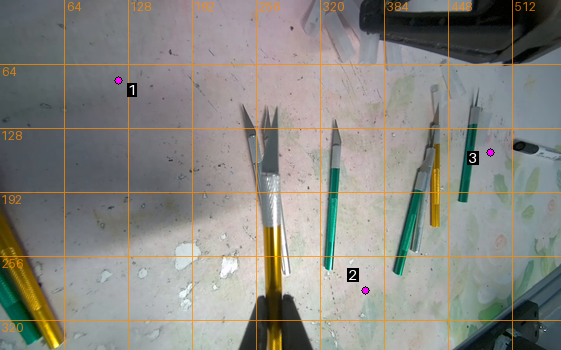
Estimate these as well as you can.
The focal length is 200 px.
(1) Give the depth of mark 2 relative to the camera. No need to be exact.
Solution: ~21 cm
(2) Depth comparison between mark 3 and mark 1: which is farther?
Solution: mark 3
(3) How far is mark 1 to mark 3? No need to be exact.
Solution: ~42 cm
